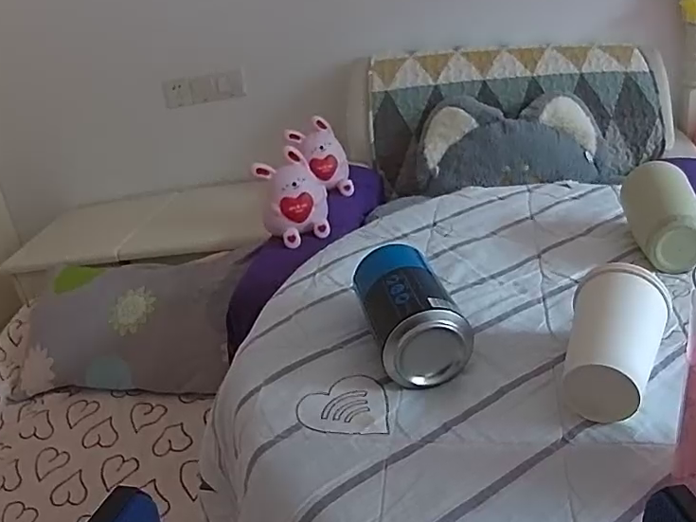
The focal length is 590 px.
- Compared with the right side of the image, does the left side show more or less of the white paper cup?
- Less
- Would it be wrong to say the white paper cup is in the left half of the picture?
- Yes
